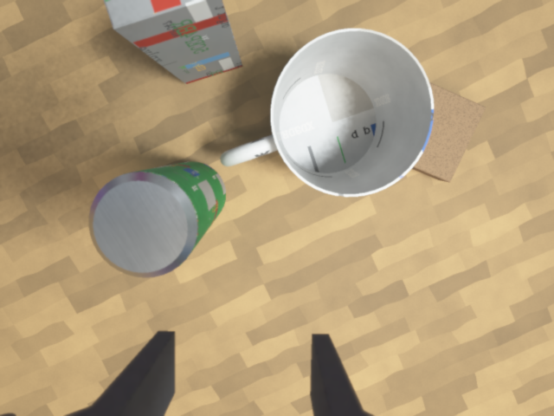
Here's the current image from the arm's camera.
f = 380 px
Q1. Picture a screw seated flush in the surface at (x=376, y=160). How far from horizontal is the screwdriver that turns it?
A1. 5°

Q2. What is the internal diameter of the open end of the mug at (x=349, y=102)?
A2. 8.9 cm

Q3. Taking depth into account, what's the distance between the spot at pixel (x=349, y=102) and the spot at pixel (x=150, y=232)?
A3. 19.1 cm

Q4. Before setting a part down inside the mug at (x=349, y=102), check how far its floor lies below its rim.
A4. 9.0 cm

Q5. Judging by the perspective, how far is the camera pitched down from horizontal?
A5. 81°

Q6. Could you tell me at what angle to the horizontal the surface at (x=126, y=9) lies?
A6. 0°

